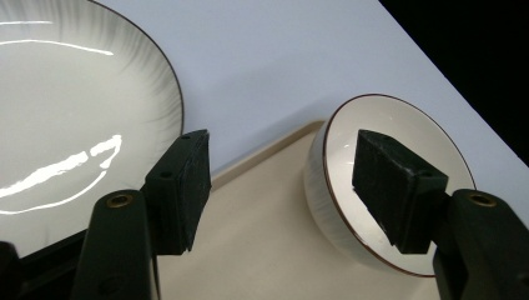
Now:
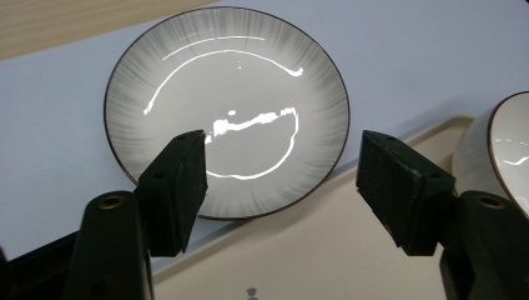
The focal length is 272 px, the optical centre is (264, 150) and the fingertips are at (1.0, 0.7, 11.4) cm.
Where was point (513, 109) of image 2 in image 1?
[353, 111]
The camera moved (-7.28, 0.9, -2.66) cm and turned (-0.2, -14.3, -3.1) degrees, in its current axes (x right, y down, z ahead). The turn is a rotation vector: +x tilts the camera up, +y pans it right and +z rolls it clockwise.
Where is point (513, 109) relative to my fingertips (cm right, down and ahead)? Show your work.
In image 1: (353, 111)
Lens distortion: small
Corrected for the turn = (353, 111) rotated by (0.2, 14.3, 3.1) degrees = (439, 113)
Shift in x = 439 - 513 = -74 px
Pixels from centre = 439 - 264 = 175 px
Depth = (focal length × move right - pixels from centre × move ahead) / shift = (272 × (-7.28) - 175 × (-2.66)) / (-74) = (-1980.16 - (-465.5)) / (-74) = -1514.66 / (-74) = 20.5 cm
Right of the camera ≈ 19.0 cm
Down from the camera ≈ -3.1 cm
Offset = (right, down, depth) - fingertips = (19.0, -3.1, 20.5) - (1.0, 0.7, 11.4) = (18.0, -3.8, 9.1) cm
Between the fingers? no
